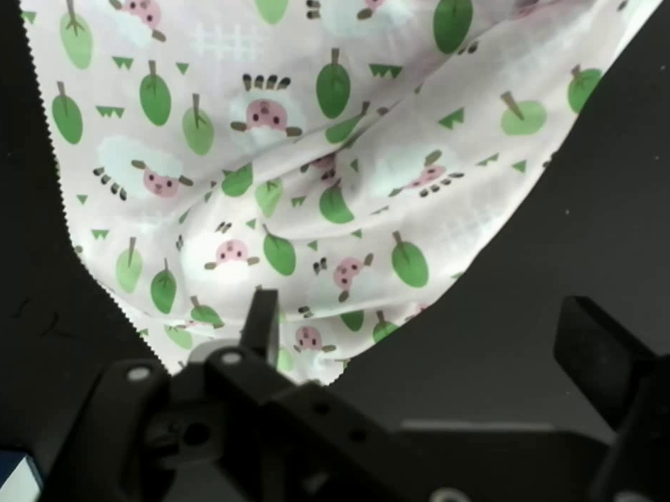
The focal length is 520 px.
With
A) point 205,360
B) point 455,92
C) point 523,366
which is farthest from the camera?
point 523,366

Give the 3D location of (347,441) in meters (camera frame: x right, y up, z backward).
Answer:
(0.002, -0.030, -0.083)

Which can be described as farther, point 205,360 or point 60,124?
point 60,124

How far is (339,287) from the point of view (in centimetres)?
21.8

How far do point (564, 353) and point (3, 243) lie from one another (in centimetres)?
24.3

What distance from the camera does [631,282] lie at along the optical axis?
22.1cm

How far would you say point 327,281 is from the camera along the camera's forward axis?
0.220m

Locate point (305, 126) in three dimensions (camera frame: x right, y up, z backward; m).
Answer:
(-0.011, 0.047, -0.195)

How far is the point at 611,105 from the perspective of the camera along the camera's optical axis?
184 mm

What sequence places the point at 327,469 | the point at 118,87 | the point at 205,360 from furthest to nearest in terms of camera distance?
the point at 118,87 > the point at 205,360 > the point at 327,469

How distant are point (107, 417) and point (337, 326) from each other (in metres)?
0.142

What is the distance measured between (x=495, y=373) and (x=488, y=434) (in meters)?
0.168

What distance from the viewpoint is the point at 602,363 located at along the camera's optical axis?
5.37 inches

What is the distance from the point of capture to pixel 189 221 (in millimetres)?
217

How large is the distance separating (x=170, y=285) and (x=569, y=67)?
0.182 meters

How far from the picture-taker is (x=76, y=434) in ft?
0.293

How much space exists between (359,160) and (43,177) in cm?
14.2

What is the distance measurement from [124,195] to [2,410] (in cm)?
18.6

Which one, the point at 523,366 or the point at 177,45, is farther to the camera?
the point at 523,366

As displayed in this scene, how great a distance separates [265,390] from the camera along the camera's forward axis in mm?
101

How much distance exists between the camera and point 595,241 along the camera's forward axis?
213mm

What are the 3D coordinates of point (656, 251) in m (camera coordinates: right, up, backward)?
(0.128, 0.000, -0.212)

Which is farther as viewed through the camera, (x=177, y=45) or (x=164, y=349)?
(x=164, y=349)
